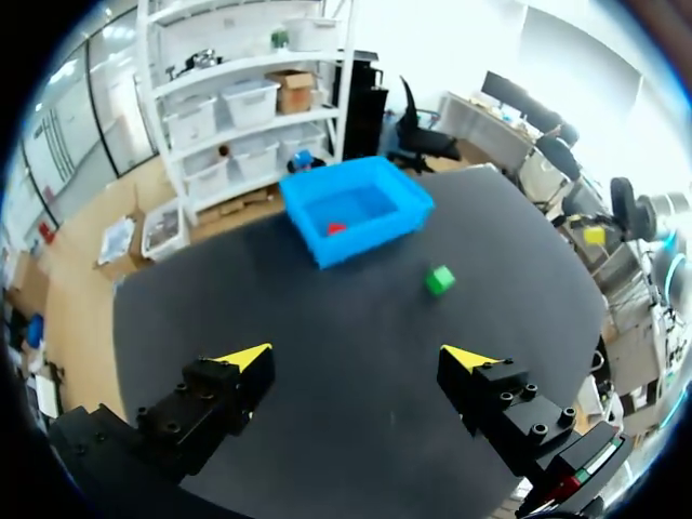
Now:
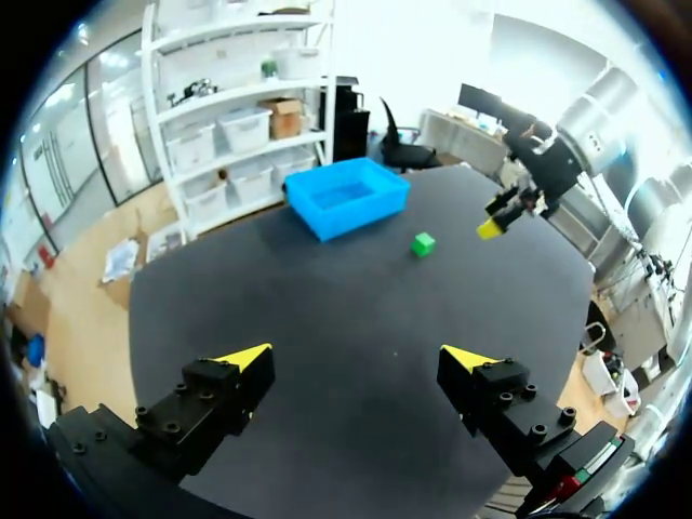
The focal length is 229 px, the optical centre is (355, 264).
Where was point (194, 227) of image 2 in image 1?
[193, 204]
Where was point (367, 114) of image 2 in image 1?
[385, 92]
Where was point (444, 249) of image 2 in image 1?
[463, 285]
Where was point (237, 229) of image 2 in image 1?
[223, 243]
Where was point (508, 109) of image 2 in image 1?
[534, 104]
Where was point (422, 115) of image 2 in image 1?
[442, 98]
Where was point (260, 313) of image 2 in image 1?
hidden
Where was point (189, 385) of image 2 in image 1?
on the gripper
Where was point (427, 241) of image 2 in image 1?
[445, 279]
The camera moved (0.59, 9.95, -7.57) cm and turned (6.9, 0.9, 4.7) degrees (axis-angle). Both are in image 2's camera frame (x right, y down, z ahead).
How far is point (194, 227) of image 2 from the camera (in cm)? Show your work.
Match in image 1: (193, 204)
Lens distortion: too large to triangulate
Estimated depth ≈ 128.2 cm
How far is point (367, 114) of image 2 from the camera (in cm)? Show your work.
Match in image 1: (385, 92)
Lens distortion: too large to triangulate
Estimated depth ≈ 157.2 cm
